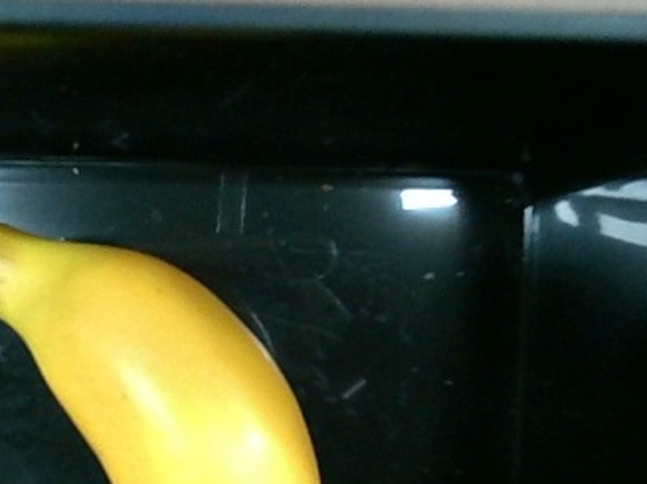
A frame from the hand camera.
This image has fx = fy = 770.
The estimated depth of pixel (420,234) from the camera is 20.5cm.
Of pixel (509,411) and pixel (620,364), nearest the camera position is pixel (620,364).
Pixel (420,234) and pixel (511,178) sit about 2.8cm from each other.
